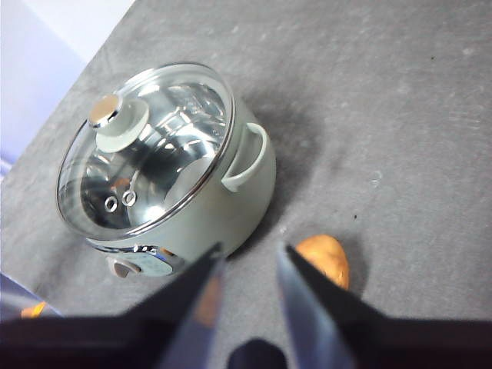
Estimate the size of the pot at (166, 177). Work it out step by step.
Physical size ~ 22.4 cm
Edges: (89, 243), (245, 106)
Size in the image = sqrt((245 - 89)**2 + (243 - 106)**2) = 208 px
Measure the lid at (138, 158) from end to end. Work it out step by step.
Physical size ~ 23.5 cm
Edges: (87, 237), (201, 65)
Size in the image = sqrt((201 - 87)**2 + (237 - 65)**2) = 206 px
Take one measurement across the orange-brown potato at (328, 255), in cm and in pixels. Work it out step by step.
Physical size ~ 5.0 cm
Edges: (308, 238), (348, 273)
Size in the image = sqrt((348 - 308)**2 + (273 - 238)**2) = 53 px
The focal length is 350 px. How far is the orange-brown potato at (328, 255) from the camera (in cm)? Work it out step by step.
Depth = focal length * physical size / size in the image = 350 * 5.0 / 53 = 33.0 cm
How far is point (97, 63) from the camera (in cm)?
87.6
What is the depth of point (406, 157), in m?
0.399
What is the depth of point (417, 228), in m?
0.357
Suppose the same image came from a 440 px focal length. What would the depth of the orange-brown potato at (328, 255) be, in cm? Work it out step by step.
Depth = focal length * physical size / size in the image = 440 * 5.0 / 53 = 41.5 cm
